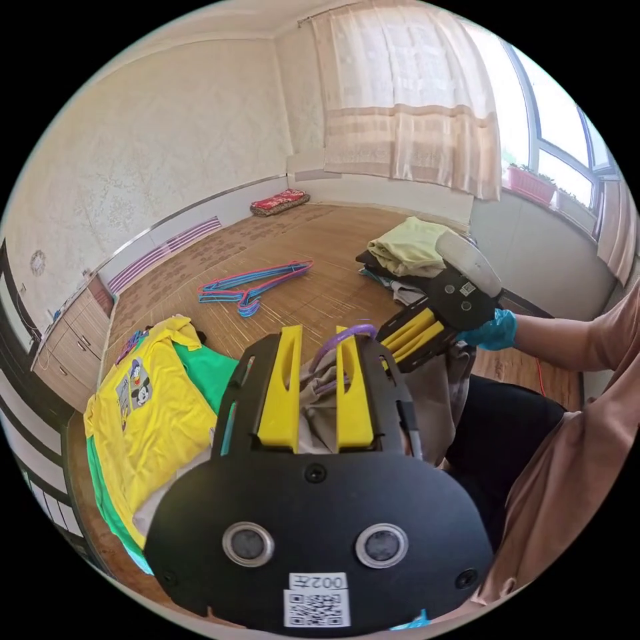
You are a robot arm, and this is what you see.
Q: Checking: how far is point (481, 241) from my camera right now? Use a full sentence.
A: Along the camera's viewing axis, point (481, 241) is 108.3cm out.
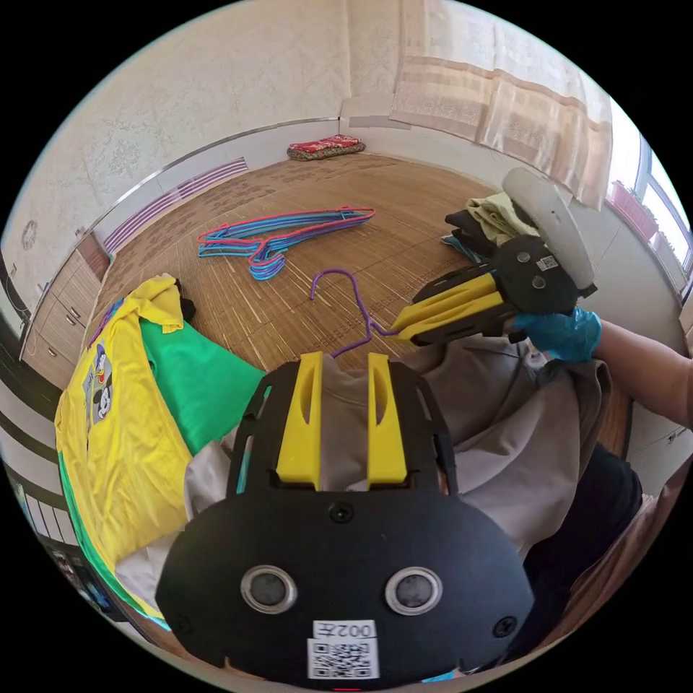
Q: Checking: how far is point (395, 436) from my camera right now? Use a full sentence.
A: Along the camera's viewing axis, point (395, 436) is 7.3cm out.
